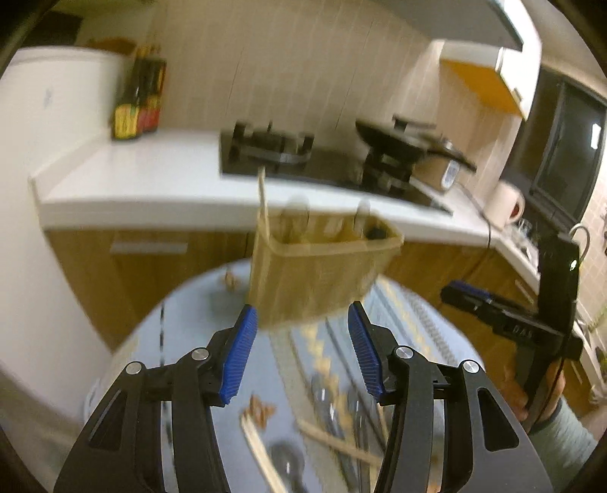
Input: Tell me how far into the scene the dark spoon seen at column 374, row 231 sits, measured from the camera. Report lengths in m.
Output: 0.329
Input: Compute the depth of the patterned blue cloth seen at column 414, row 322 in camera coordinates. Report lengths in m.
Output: 0.373
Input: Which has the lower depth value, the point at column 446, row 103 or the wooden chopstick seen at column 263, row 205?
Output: wooden chopstick seen at column 263, row 205
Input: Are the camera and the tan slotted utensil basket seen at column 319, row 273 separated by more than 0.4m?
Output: No.
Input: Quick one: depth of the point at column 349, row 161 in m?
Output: 0.734
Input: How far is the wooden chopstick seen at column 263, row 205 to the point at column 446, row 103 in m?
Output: 1.277
